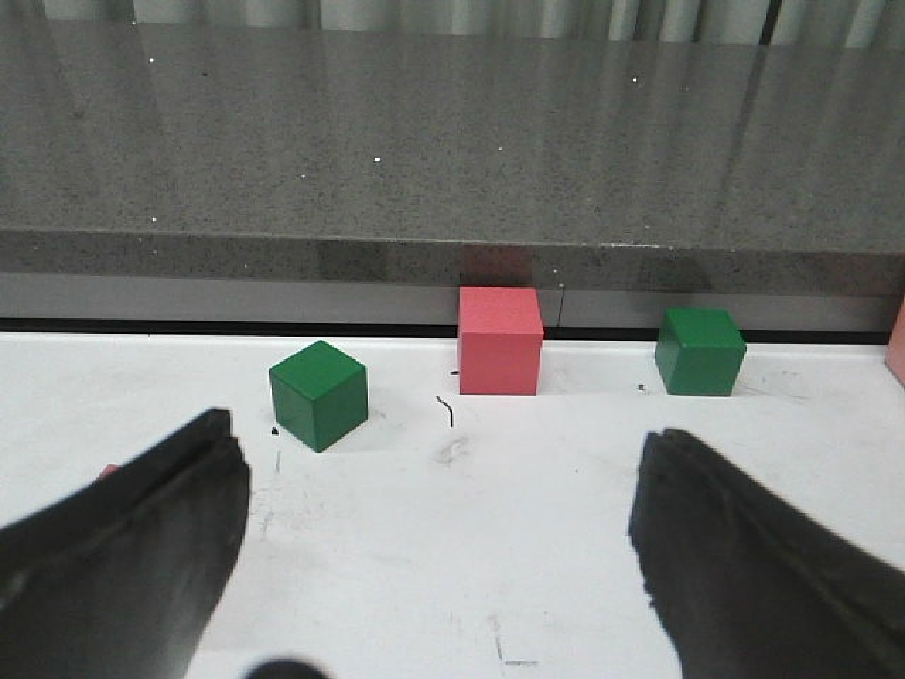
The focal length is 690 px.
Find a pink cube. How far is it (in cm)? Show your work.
Position in the image: (501, 328)
Endpoints: (500, 287), (500, 393)
Span in the image = 393 - 287 = 106 px
Physical span: about 8.2 cm
Distance = focal length * physical span / span in the image = 690 * 8.2 / 106 = 53.4 cm
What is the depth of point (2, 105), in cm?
73.6
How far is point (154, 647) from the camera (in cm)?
8.6
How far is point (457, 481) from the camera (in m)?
0.46
